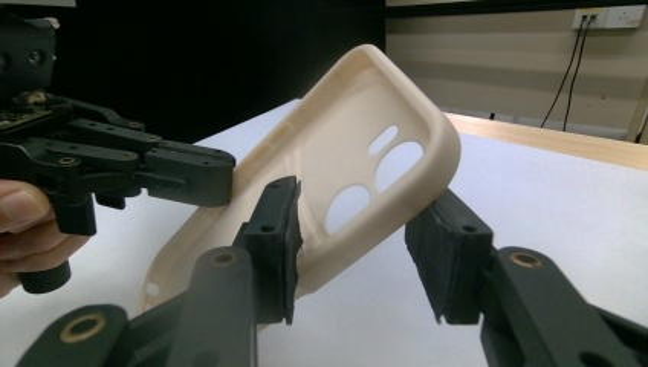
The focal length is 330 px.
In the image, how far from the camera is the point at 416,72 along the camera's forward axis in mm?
1620

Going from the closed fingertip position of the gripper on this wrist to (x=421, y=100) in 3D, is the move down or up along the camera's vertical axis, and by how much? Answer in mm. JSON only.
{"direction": "up", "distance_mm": 29}

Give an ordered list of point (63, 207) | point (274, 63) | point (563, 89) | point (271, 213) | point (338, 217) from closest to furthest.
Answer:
1. point (271, 213)
2. point (63, 207)
3. point (338, 217)
4. point (563, 89)
5. point (274, 63)

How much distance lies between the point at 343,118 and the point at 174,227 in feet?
0.89

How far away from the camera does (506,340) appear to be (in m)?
0.07

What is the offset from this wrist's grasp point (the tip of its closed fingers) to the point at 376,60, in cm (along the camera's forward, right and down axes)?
(1.2, 1.1, -5.2)

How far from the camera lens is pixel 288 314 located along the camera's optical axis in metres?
0.08

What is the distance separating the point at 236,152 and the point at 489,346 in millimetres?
454

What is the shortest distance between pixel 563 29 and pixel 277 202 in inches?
57.13

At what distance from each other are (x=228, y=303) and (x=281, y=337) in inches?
7.14

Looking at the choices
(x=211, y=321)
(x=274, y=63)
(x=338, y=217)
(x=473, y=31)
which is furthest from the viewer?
(x=274, y=63)

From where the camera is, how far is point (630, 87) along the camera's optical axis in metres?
1.11

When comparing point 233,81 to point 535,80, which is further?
point 233,81

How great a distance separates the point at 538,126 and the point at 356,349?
4.787 feet

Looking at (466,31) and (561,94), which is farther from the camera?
(466,31)

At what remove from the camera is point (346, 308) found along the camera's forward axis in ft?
0.75

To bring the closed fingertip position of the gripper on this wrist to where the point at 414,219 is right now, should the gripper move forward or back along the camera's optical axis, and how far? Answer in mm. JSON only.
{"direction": "back", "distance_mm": 19}

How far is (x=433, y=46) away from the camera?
149.8 cm

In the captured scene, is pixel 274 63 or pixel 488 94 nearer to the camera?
pixel 488 94

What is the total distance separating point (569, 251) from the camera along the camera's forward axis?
0.24m

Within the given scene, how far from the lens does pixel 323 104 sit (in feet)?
0.52

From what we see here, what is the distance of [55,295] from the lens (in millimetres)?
293

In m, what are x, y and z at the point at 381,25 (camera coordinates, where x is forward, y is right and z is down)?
(1.262, 0.220, -0.600)

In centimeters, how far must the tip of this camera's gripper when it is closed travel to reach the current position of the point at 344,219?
20.4

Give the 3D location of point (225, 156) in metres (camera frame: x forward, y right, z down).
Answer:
(0.168, -0.050, -0.013)

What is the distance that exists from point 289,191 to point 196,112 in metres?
1.41

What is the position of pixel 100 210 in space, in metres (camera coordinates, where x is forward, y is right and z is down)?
(0.410, -0.278, 0.034)
